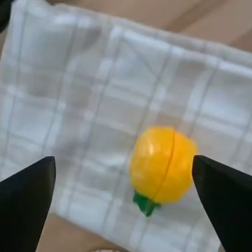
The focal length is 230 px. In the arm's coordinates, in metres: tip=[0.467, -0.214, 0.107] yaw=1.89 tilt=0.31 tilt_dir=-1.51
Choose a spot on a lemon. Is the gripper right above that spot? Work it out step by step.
Lemon: pixel (163, 166)
Spot straight below the gripper: (144, 131)
Gap right in the image ≈ 0.016 m
Gap up in the image ≈ -0.018 m
Image right, in the arm's axes = (cos(yaw), sin(yaw)) = (cos(1.89), sin(1.89)) = (-0.314, 0.949)
Image up, in the arm's axes = (-sin(yaw), cos(yaw)) = (-0.949, -0.314)
Move = gap right × image right + gap up × image up = 0.016 × (-0.314, 0.949) + (-0.018) × (-0.949, -0.314) = (0.012, 0.021) m
Goal = tip + move = (0.467, -0.214) + (0.012, 0.021) = (0.479, -0.193) m
Distance to move = √(0.012² + 0.021²) = 0.024 m
Lined up (within 0.02 m)? 0.024 ≥ 0.02, so no
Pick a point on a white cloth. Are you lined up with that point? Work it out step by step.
White cloth: pixel (86, 91)
Spot straight below the gripper: (144, 131)
Gap right in the image ≈ -0.053 m
Gap up in the image ≈ 0.023 m
Image right, in the arm's axes = (cos(yaw), sin(yaw)) = (cos(1.89), sin(1.89)) = (-0.314, 0.949)
Image up, in the arm's axes = (-sin(yaw), cos(yaw)) = (-0.949, -0.314)
Move = gap right × image right + gap up × image up = -0.053 × (-0.314, 0.949) + 0.023 × (-0.949, -0.314) = (-0.005, -0.058) m
Goal = tip + move = (0.467, -0.214) + (-0.005, -0.058) = (0.462, -0.272) m
Distance to move = √((-0.005)² + (-0.058)²) = 0.058 m
Lined up (within 0.02 m)? 0.058 ≥ 0.02, so no
